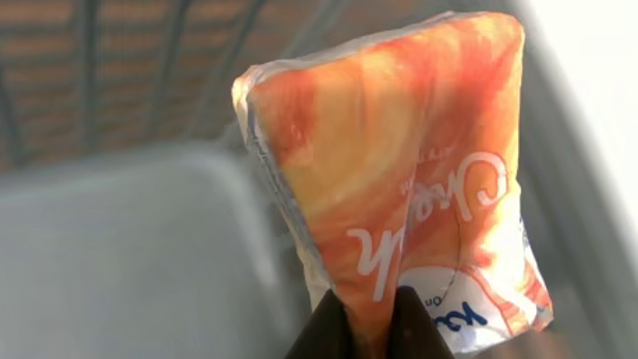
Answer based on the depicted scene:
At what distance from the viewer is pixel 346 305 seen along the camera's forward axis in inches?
3.26

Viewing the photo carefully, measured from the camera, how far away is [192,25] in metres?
0.221

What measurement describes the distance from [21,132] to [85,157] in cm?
6.0

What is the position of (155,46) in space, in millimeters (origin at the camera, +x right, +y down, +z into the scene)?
(-80, -66, 227)

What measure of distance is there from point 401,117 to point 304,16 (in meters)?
0.170

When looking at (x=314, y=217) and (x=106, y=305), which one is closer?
(x=314, y=217)

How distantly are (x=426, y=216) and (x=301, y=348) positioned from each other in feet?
0.136

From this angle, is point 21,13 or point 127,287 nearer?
point 21,13

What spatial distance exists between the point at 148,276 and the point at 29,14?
18.7 centimetres

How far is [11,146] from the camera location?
27.1cm

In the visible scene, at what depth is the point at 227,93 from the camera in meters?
0.306

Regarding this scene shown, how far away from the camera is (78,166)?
316 mm

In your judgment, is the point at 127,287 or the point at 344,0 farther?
the point at 127,287

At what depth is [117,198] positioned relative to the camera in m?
0.321

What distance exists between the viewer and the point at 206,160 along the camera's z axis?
353 millimetres

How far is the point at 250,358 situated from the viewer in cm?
32.7

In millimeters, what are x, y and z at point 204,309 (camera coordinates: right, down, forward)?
(-78, 89, 325)

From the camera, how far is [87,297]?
299 mm

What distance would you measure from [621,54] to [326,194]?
1.610 ft

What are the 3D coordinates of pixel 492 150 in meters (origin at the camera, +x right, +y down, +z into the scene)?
(0.037, -0.006, 0.093)

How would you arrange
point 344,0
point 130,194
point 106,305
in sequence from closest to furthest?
point 344,0, point 106,305, point 130,194

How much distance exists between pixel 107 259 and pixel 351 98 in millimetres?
280

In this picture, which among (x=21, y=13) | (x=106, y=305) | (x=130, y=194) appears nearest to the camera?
(x=21, y=13)
